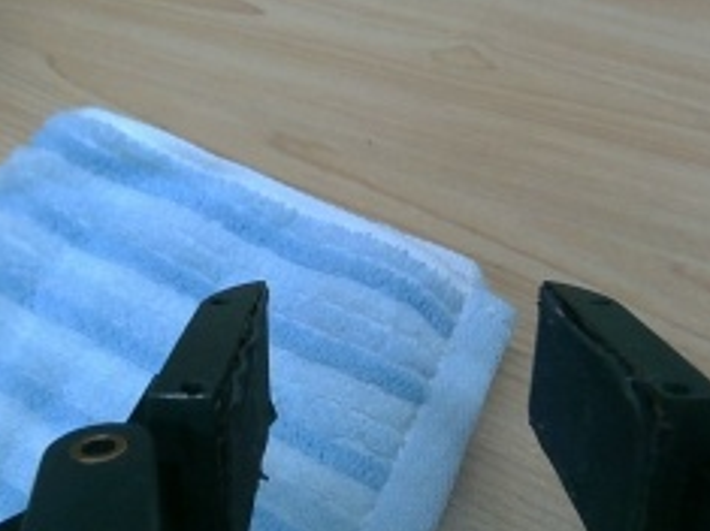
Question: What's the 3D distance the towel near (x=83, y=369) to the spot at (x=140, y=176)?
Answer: 48 millimetres

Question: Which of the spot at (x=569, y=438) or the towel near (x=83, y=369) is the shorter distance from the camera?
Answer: the spot at (x=569, y=438)

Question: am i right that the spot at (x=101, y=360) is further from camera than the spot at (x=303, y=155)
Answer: nope

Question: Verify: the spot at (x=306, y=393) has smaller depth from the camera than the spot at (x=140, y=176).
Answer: yep

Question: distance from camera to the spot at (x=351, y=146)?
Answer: 194 millimetres

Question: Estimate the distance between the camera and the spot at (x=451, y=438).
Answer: 124 millimetres

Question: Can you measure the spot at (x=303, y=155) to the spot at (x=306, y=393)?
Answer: 86 millimetres

